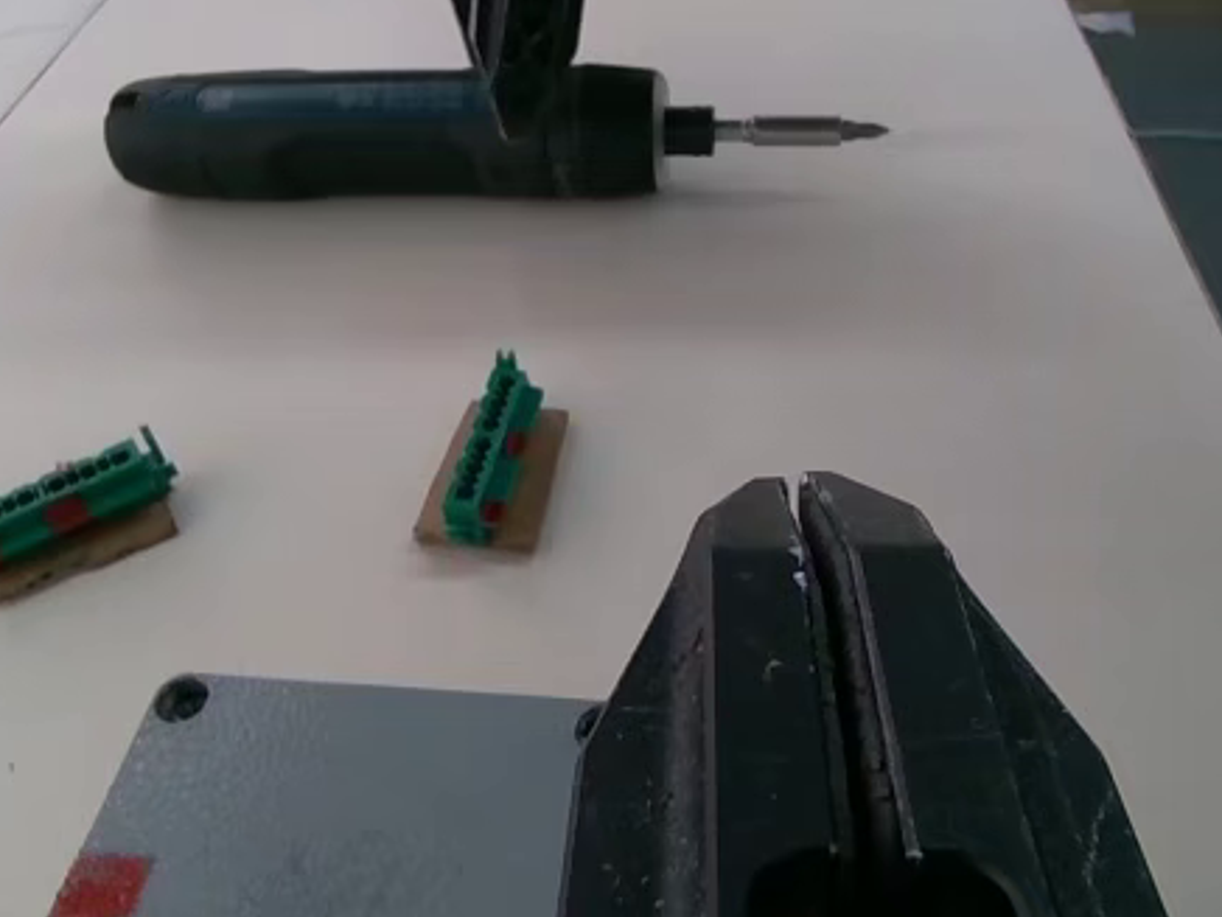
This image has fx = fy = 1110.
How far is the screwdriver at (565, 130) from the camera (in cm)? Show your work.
Physical size ~ 22.1 cm
Opposite edges: (105, 134), (884, 128)
Apparent size = sqrt((884 - 105)**2 + (134 - 128)**2) = 779 px
Depth = focal length * physical size / apparent size = 1110 * 22.1 / 779 = 31.5 cm
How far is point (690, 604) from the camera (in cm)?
7.2
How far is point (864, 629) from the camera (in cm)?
6.8
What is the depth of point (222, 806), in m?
0.13
